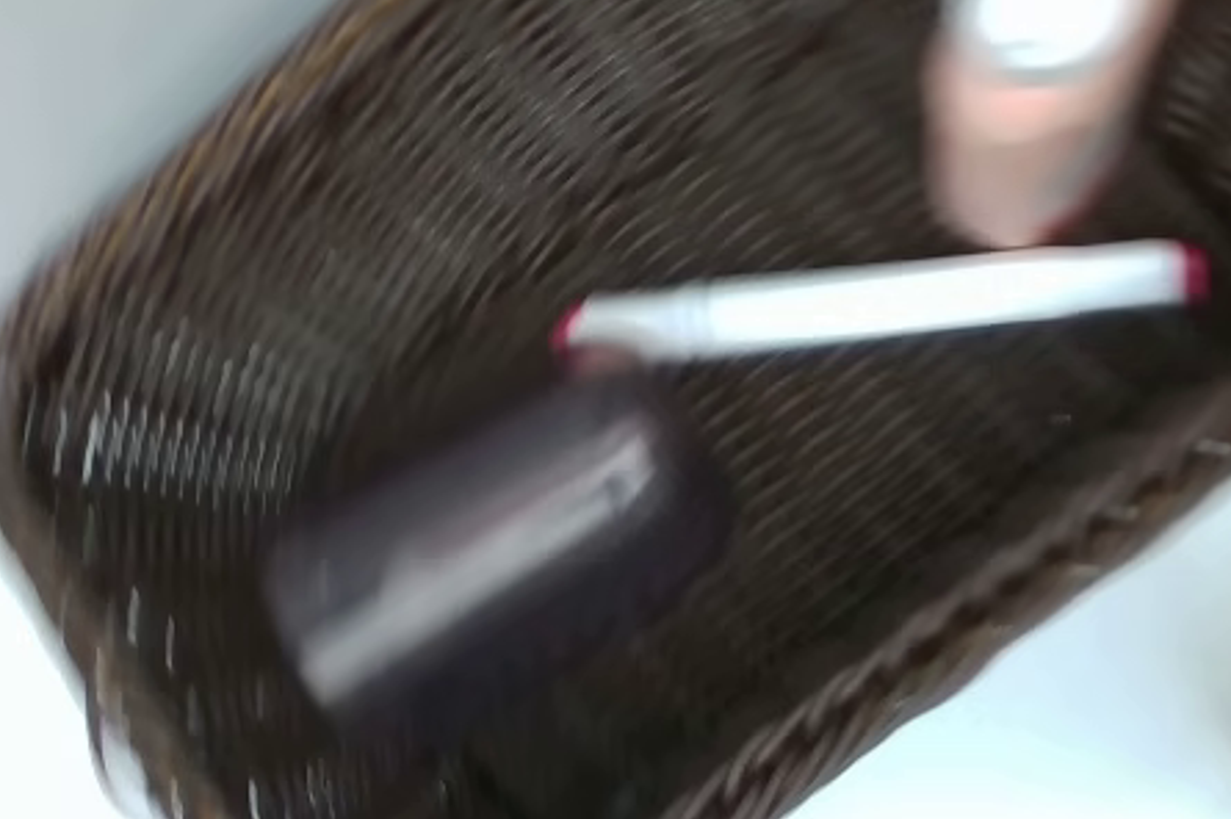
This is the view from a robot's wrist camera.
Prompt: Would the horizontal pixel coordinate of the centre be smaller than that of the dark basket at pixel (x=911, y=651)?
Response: Yes

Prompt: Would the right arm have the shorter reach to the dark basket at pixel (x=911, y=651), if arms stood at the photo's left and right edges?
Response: Yes

